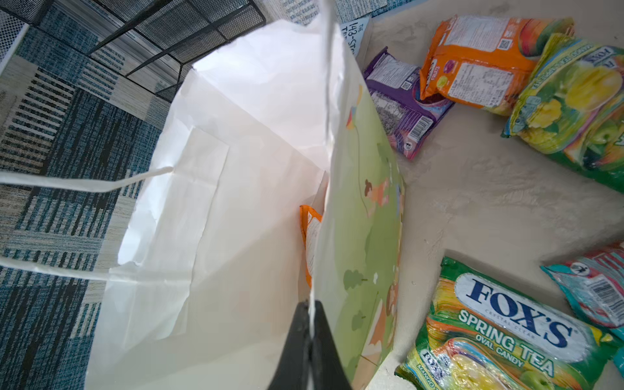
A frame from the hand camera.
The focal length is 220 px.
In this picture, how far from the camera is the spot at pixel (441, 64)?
11.8 in
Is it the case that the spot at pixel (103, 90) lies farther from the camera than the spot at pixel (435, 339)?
yep
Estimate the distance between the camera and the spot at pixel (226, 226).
8.1 in
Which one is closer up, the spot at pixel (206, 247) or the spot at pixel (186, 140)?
the spot at pixel (186, 140)
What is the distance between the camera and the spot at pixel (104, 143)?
22.3 in
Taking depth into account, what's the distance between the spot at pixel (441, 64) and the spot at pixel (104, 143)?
29.9 in
